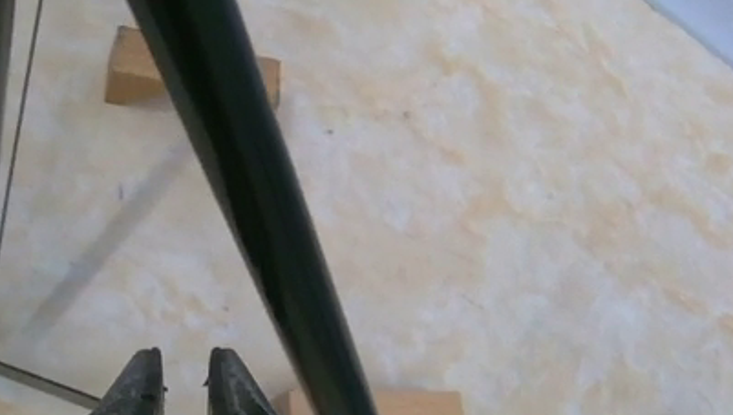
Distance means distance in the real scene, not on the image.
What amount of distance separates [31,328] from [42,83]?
0.113 m

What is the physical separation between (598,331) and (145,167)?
9.22 inches

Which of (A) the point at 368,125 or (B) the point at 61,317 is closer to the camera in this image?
(B) the point at 61,317

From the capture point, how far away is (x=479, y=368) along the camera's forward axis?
0.371 meters

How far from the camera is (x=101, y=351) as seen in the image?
0.293 m

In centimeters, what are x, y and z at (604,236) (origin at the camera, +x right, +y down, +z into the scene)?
(12.0, 1.6, 44.2)

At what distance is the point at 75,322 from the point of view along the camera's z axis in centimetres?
29.3

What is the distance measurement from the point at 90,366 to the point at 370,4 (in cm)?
25.2

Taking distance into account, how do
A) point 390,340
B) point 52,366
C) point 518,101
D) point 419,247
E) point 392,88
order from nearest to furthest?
point 52,366
point 390,340
point 419,247
point 392,88
point 518,101

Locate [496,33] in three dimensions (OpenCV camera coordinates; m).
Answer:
(0.070, -0.097, 0.476)

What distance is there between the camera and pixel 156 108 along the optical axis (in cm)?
35.5

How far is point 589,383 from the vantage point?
396mm

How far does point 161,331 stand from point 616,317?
23.3 cm

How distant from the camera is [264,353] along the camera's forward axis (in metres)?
0.325

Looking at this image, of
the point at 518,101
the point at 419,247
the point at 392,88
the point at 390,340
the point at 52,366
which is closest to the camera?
the point at 52,366

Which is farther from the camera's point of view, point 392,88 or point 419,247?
point 392,88

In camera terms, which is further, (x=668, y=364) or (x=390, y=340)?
(x=668, y=364)

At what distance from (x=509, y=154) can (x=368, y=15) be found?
10.5 centimetres

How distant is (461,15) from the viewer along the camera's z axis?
0.470 metres

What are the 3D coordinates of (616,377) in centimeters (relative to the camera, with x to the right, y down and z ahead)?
(11.7, 8.2, 40.5)

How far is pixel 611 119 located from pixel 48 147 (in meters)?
0.317

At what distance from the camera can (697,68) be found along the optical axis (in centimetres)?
54.3

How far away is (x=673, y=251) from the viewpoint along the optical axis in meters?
0.461
